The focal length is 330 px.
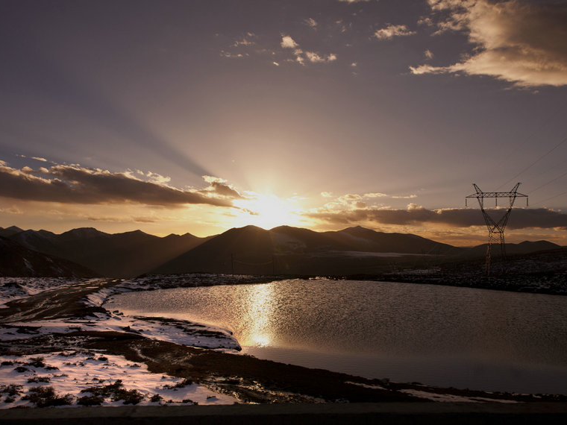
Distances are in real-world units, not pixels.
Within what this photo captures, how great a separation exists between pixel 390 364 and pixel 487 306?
36347mm

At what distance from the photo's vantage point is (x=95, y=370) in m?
19.3

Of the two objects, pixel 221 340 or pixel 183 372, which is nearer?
pixel 183 372

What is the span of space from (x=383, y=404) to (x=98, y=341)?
3114 centimetres

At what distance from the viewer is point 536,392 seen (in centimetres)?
2043

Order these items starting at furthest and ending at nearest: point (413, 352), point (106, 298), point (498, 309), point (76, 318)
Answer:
point (106, 298), point (498, 309), point (76, 318), point (413, 352)

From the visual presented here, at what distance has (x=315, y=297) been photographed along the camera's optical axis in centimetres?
6966

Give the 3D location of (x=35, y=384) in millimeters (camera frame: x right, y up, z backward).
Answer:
(-11929, -8299, -15303)

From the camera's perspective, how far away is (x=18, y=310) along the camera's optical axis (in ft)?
161

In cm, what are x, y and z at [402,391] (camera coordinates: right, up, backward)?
(667, -1015, -1890)

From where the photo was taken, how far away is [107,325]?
1512 inches

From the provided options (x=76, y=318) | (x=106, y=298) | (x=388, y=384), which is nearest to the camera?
(x=388, y=384)

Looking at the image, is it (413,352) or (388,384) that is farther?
(413,352)

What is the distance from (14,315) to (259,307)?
3640 cm

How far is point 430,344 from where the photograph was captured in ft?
103

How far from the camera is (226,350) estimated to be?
30.7 m

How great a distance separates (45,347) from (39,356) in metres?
4.73

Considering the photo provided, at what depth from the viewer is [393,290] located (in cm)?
7913

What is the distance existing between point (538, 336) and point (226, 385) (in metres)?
32.8

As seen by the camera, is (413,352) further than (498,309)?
No

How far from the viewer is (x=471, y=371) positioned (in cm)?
2427

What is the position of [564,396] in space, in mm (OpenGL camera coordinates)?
(14753, -9750, -18013)

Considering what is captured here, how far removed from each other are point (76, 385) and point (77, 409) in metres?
13.8
